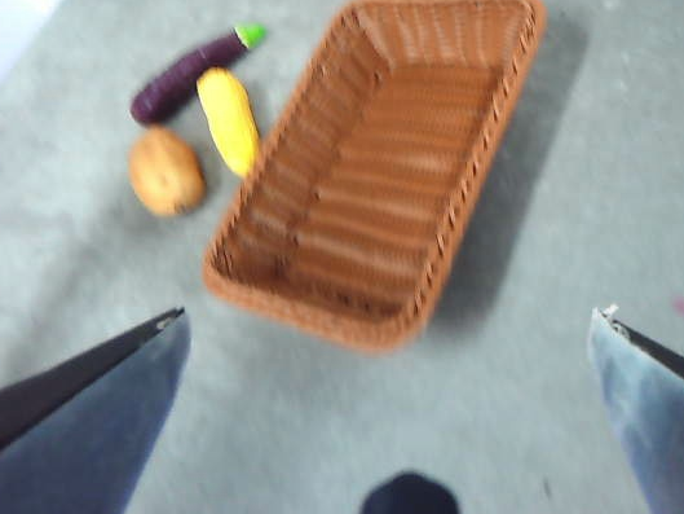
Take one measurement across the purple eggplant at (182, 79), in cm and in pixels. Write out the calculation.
True span ≈ 15.5 cm
Opposite edges: (136, 118), (249, 25)
Span in pixels = √((249 − 136)² + (118 − 25)²) = 146 px
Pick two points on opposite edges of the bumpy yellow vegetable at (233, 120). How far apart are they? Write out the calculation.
True span ≈ 4.3 cm
Opposite edges: (208, 129), (252, 115)
Span in pixels = √((252 − 208)² + (129 − 115)²) = 46 px
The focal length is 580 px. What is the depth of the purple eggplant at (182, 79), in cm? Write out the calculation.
Distance = focal length × true span / span in pixels = 580 × 15.5 / 146 = 61.6 cm
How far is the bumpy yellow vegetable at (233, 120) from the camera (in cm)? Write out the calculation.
Distance = focal length × true span / span in pixels = 580 × 4.3 / 46 = 54.2 cm
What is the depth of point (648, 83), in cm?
43.8
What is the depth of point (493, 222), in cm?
43.1
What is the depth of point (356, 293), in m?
0.441
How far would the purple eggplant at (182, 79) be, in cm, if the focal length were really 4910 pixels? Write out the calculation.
Distance = focal length × true span / span in pixels = 4910 × 15.5 / 146 = 521.3 cm
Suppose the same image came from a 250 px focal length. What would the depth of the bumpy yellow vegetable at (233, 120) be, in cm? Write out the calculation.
Distance = focal length × true span / span in pixels = 250 × 4.3 / 46 = 23.4 cm
